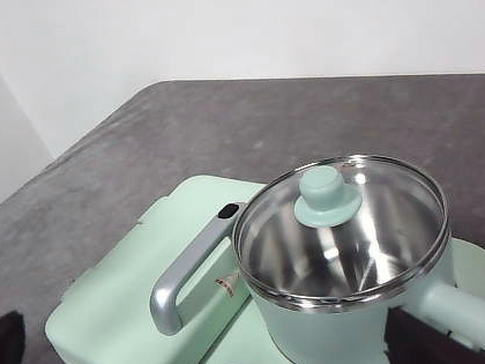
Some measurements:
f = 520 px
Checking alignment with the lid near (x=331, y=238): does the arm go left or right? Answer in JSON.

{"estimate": "right"}

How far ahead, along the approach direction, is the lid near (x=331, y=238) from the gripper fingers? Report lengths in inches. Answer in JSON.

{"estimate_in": 10.3}

